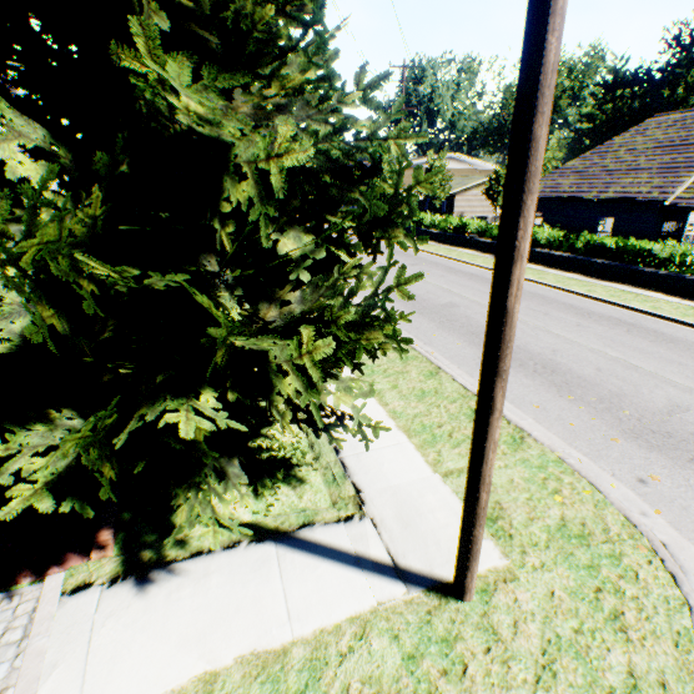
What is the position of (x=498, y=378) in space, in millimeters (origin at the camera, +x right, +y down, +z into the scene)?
(1133, 239, 2908)

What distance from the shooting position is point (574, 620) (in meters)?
3.57

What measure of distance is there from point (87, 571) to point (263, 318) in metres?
3.30

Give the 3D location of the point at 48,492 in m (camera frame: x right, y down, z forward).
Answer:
(-2.23, 1.09, 3.07)

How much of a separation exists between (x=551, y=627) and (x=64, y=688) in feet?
13.6

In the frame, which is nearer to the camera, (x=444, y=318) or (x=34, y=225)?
(x=34, y=225)

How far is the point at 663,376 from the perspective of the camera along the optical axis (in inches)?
337

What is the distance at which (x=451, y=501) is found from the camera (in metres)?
5.05

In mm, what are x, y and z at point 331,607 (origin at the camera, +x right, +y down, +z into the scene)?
(-139, 2499, 3782)

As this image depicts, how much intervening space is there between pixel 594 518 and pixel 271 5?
6.23 m

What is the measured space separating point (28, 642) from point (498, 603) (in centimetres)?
429

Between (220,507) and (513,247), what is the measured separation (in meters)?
4.54

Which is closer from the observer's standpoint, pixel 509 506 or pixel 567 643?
pixel 567 643

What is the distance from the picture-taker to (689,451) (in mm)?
6054

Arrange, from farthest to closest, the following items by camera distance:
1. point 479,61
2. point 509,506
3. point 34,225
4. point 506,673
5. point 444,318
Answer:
point 479,61 → point 444,318 → point 509,506 → point 506,673 → point 34,225

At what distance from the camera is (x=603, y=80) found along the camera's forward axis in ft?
230

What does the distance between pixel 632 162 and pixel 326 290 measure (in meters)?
24.9

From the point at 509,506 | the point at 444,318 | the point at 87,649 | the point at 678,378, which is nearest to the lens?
the point at 87,649

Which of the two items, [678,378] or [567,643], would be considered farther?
[678,378]

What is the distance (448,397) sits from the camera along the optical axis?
25.0ft

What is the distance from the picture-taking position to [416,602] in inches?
149

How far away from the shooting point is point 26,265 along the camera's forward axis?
2.28 metres

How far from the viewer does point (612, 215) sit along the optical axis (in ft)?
67.1
